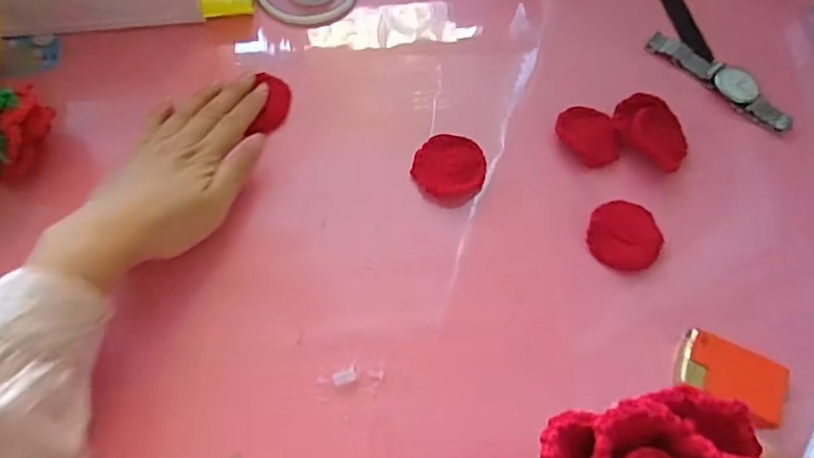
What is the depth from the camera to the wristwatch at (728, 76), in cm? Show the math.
Edges: (653, 34), (792, 125)
True size parallel to the image plane: about 12.6 cm
Apparent size = sqrt((792 - 653)^2 + (125 - 34)^2) = 166 px
Focal length: about 580 px
Distance = focal length * true size / apparent size = 580 * 12.6 / 166 = 44.0 cm
